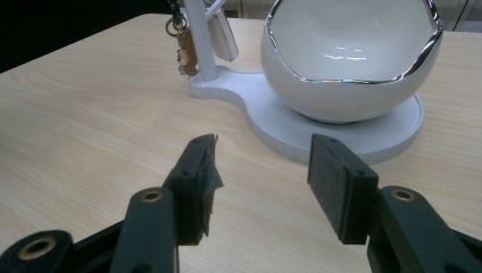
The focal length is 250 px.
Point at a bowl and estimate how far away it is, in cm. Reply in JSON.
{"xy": [346, 51], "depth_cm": 23.6}
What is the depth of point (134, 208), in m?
0.06
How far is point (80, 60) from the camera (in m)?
0.42
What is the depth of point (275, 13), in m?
0.21
